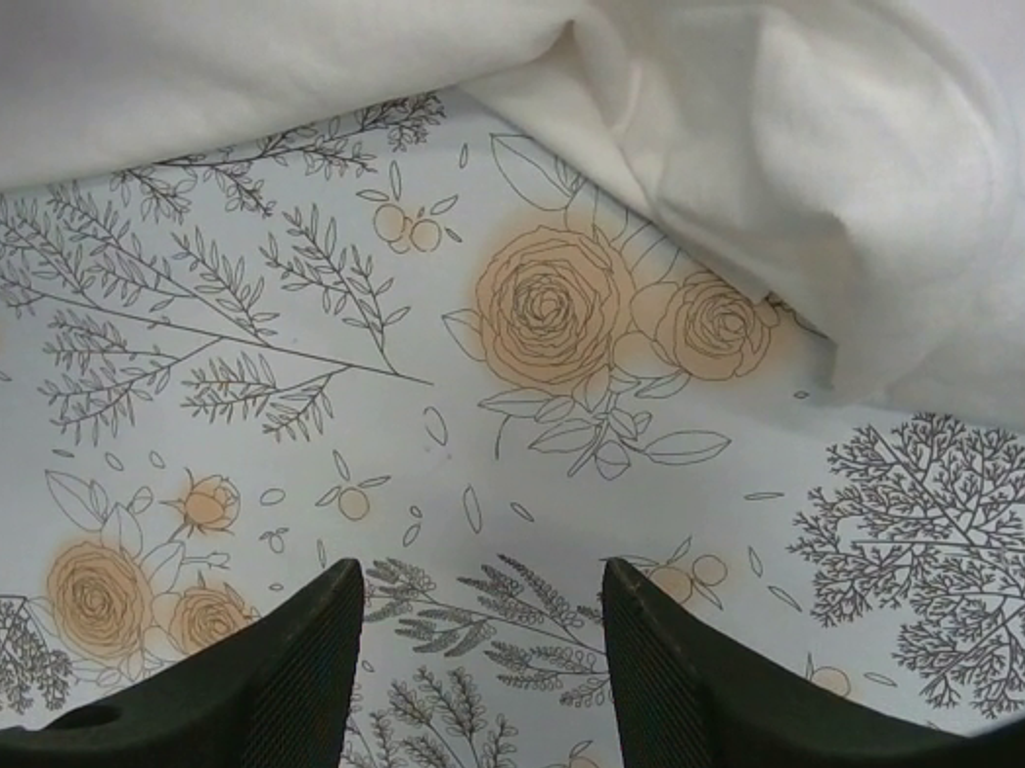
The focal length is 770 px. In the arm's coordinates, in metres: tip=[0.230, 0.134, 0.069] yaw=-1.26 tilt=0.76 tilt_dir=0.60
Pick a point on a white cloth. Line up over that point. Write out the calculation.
White cloth: pixel (824, 147)
Spot straight below the gripper: (539, 518)
Gap right in the image ≈ 0.058 m
Gap up in the image ≈ 0.075 m
Image right, in the arm's axes = (cos(yaw), sin(yaw)) = (cos(-1.26), sin(-1.26)) = (0.306, -0.952)
Image up, in the arm's axes = (-sin(yaw), cos(yaw)) = (0.952, 0.306)
Move = gap right × image right + gap up × image up = 0.058 × (0.306, -0.952) + 0.075 × (0.952, 0.306) = (0.089, -0.032) m
Goal = tip + move = (0.230, 0.134) + (0.089, -0.032) = (0.319, 0.102) m
Distance to move = √(0.089² + (-0.032)²) = 0.095 m
Lined up before moving (within 0.02 m)? 0.095 ≥ 0.02, so no
